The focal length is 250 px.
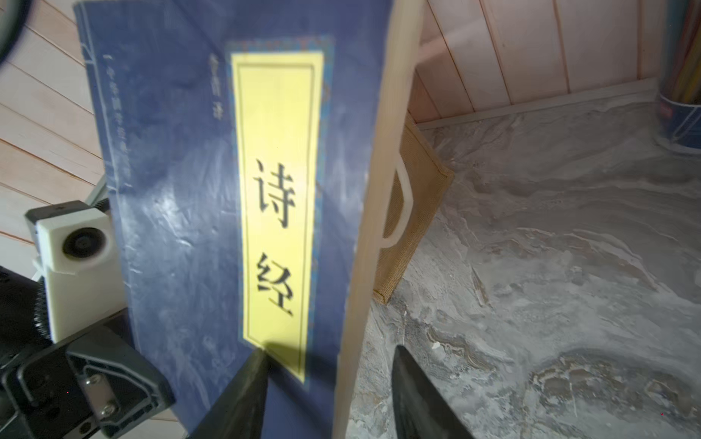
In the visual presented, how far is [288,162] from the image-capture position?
0.243 feet

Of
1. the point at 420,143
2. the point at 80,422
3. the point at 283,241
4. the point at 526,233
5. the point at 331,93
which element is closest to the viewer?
the point at 331,93

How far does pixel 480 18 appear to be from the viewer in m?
0.39

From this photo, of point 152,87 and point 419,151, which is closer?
point 152,87

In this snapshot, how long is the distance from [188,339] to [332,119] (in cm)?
12.6

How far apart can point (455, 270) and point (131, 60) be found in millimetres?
409

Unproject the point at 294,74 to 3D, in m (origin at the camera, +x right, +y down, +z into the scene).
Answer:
(-0.015, -0.035, 0.065)

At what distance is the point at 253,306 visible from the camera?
0.321 feet

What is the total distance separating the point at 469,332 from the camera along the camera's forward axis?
1.138ft

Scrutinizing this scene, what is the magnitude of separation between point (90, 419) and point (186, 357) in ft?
0.30

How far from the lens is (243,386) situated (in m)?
0.07

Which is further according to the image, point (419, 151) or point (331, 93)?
point (419, 151)

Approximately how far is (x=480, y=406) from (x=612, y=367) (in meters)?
0.13

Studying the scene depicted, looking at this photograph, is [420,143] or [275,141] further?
[420,143]

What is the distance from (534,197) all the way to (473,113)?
0.22 m

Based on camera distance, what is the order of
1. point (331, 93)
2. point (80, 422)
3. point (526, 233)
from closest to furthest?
point (331, 93) < point (80, 422) < point (526, 233)

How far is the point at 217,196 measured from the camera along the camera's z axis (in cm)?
9.2

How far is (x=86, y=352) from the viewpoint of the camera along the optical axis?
13.4 cm

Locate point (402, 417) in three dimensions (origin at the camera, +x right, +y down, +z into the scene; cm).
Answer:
(1.6, 6.0, 8.5)

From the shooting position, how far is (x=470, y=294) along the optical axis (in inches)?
14.43

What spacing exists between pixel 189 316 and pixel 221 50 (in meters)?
0.11

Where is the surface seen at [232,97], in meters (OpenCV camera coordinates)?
(-0.037, -0.035, 0.076)

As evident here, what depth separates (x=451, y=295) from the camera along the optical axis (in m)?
0.38
